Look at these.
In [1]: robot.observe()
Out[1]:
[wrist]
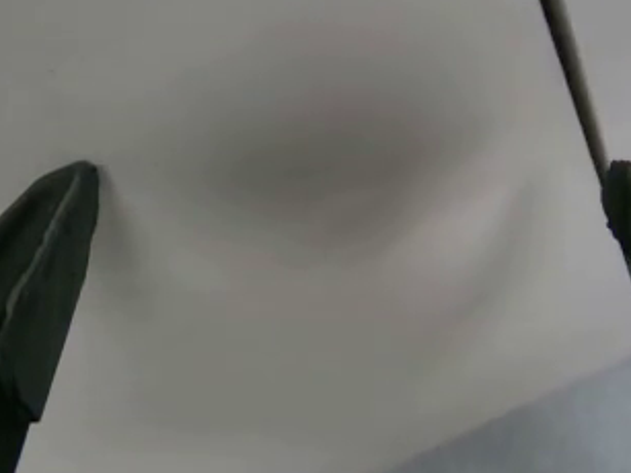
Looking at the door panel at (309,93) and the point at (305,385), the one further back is the point at (305,385).
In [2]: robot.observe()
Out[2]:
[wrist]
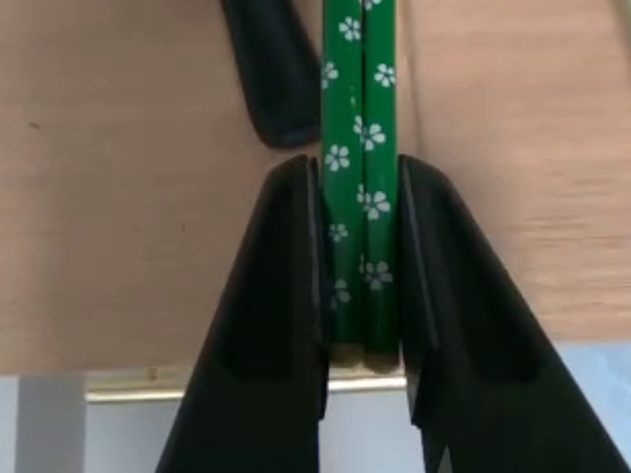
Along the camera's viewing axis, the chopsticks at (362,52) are 12.9 centimetres out.
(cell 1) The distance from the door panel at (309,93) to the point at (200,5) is 3.2 centimetres.
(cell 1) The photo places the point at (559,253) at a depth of 24.6 centimetres.
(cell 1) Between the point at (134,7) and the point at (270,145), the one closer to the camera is the point at (134,7).
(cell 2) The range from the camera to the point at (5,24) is 19.0 centimetres.
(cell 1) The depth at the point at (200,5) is 10.9 centimetres.
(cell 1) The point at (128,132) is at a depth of 12.5 centimetres.
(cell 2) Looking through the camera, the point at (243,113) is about 18.6 centimetres away.
